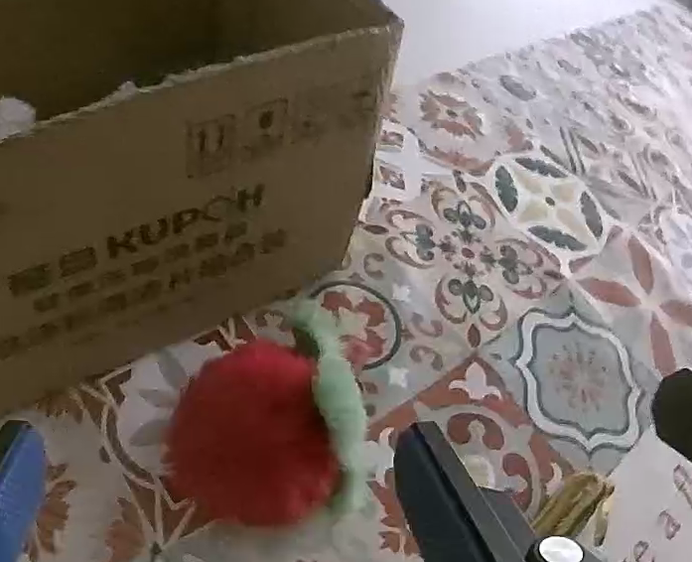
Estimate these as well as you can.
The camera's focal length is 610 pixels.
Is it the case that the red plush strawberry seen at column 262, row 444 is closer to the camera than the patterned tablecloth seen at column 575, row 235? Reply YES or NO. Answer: YES.
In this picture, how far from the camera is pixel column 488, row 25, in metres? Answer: Estimated at 0.549 metres.
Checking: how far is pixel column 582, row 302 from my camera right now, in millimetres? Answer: It's 358 millimetres away.
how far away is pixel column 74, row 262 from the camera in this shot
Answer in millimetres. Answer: 198 millimetres, roughly.
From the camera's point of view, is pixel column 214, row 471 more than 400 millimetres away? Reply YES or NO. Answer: NO.
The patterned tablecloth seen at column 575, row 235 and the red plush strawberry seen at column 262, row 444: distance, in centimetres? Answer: Close to 27.4 centimetres.
